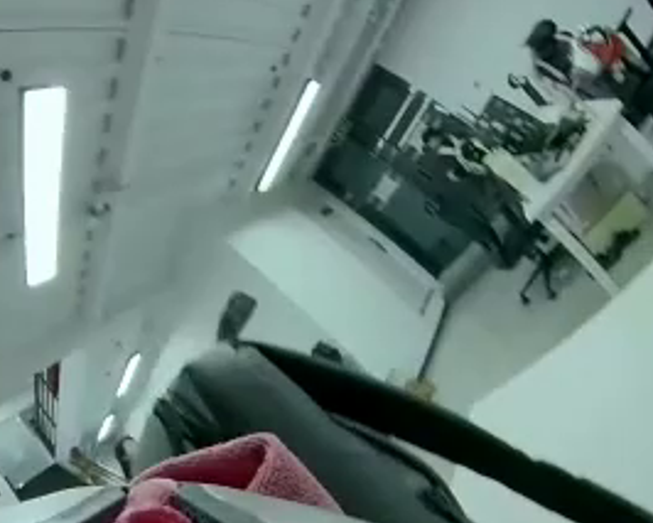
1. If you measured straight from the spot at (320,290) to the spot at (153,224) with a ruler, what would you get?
6.0ft
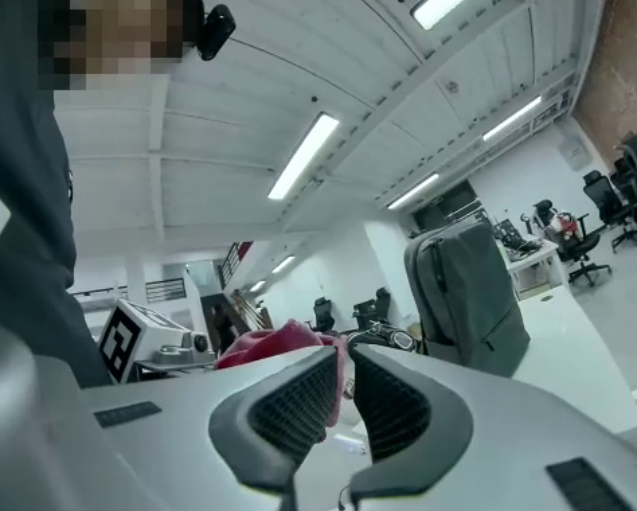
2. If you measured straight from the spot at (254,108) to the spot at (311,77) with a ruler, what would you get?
2.0ft
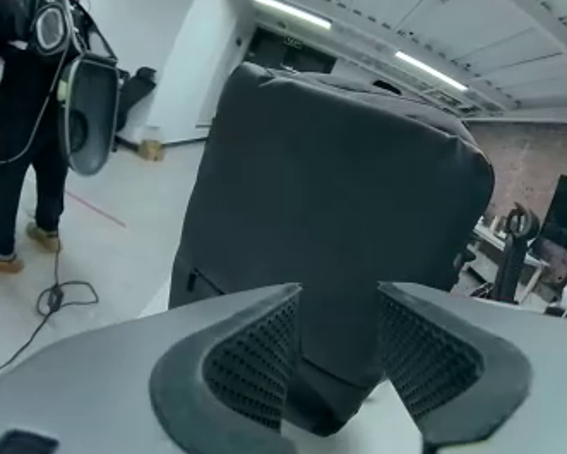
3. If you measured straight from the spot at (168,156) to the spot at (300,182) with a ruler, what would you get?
12.4ft
